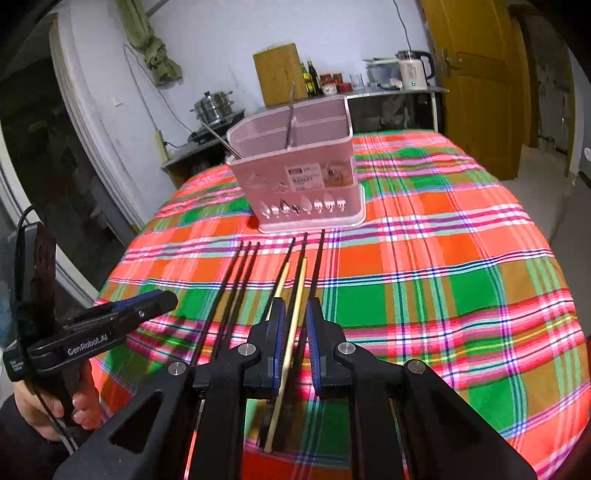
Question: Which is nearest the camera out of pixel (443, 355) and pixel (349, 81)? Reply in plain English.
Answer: Pixel (443, 355) is the nearer one.

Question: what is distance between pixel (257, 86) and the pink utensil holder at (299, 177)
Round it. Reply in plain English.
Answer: roughly 1.5 m

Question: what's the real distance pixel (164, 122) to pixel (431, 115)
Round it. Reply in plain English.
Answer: It comes to 1.8 m.

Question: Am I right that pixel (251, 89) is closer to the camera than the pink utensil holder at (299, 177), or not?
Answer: No

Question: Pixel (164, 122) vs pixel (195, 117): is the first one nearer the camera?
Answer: Yes

